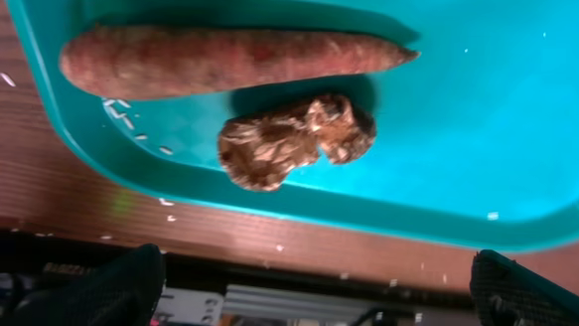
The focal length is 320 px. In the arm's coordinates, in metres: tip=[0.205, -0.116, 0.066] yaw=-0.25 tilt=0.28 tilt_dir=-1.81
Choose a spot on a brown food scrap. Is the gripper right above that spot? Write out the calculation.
Brown food scrap: at (270, 141)
Going straight down, the gripper lands at: (317, 134)
Offset right in the image ≈ -0.019 m
Offset up in the image ≈ -0.001 m
Image right, in the arm's axes = (cos(yaw), sin(yaw)) = (cos(-0.25), sin(-0.25)) = (0.969, -0.247)
Image up, in the arm's axes = (-sin(yaw), cos(yaw)) = (0.247, 0.969)
Move = offset right × image right + offset up × image up = -0.019 × (0.969, -0.247) + (-0.001) × (0.247, 0.969) = (-0.019, 0.004) m
Goal = tip + move = (0.205, -0.116) + (-0.019, 0.004) = (0.186, -0.112) m
Length of the move = √((-0.019)² + 0.004²) = 0.019 m
Lined up (within 0.02 m)? 0.019 < 0.02, so yes
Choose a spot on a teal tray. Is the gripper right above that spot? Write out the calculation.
Teal tray: at (493, 171)
Going straight down, the gripper lands at: (317, 134)
Offset right in the image ≈ 0.099 m
Offset up in the image ≈ -0.042 m
Image right, in the arm's axes = (cos(yaw), sin(yaw)) = (cos(-0.25), sin(-0.25)) = (0.969, -0.247)
Image up, in the arm's axes = (-sin(yaw), cos(yaw)) = (0.247, 0.969)
Move = offset right × image right + offset up × image up = 0.099 × (0.969, -0.247) + (-0.042) × (0.247, 0.969) = (0.086, -0.065) m
Goal = tip + move = (0.205, -0.116) + (0.086, -0.065) = (0.291, -0.181) m
Length of the move = √(0.086² + (-0.065)²) = 0.108 m
Lined up (within 0.02 m)? 0.108 ≥ 0.02, so no
